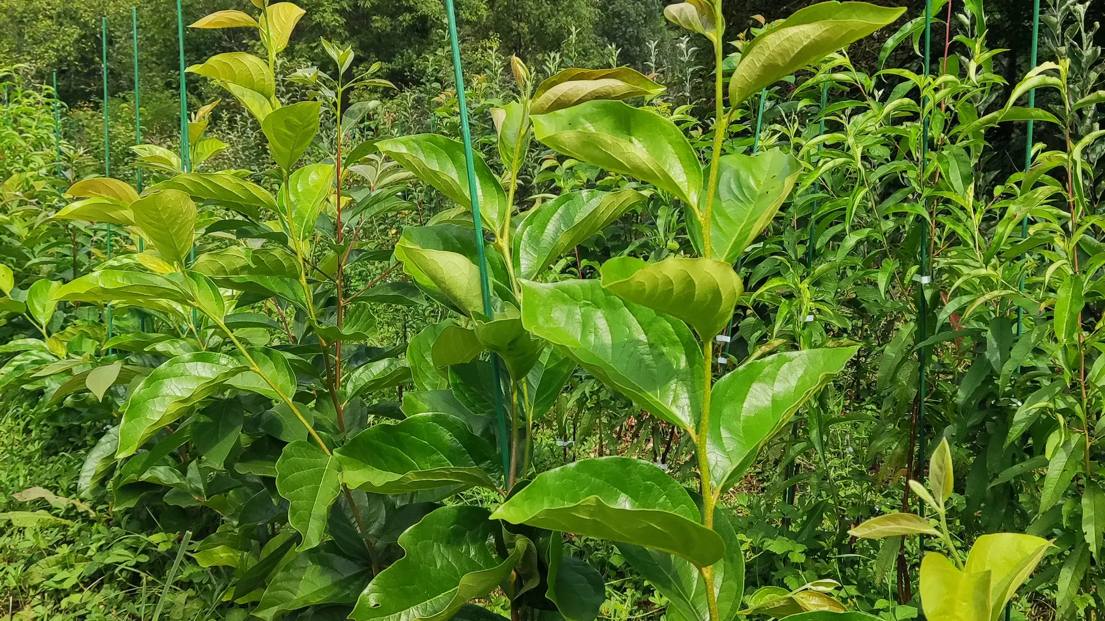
Depth-wise, how much farther is the tall garden stake at (106,150) than the large green leaf at (616,508)?
About 183.8 centimetres.
Tell me if the surface at (628,367) is nearer to the camera than 200 centimetres. (Y/N)
Y.
What is the Euclidean distance between the tall garden stake at (106,150) and the large green leaf at (616,508)?
About 234.1 centimetres.
Which is nearer to the camera, would you say: the surface at (63,524) or the surface at (622,348)?
The surface at (622,348).
What's the depth to the surface at (669,347)?
About 72.7 centimetres.
Distance from the surface at (63,524) to the surface at (669,347)?
About 151.0 centimetres.
how far between the surface at (622,348) and the surface at (628,367)
About 1.6 centimetres.
